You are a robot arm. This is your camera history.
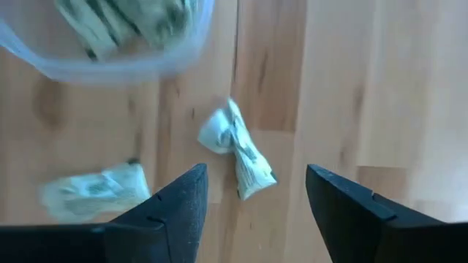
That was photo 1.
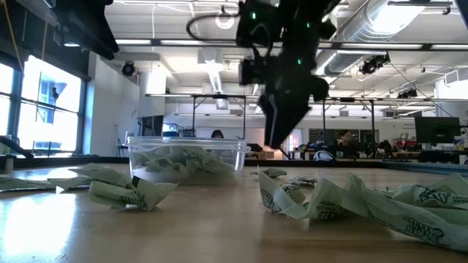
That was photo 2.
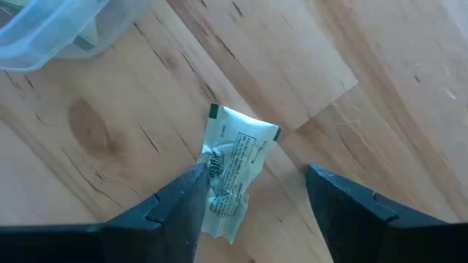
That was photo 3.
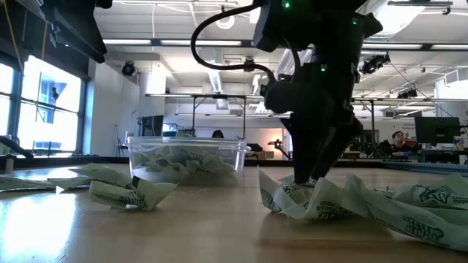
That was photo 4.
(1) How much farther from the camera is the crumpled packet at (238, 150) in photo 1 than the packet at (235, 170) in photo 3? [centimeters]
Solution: 5.1cm
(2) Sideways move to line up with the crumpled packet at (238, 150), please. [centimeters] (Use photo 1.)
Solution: 1.0cm left
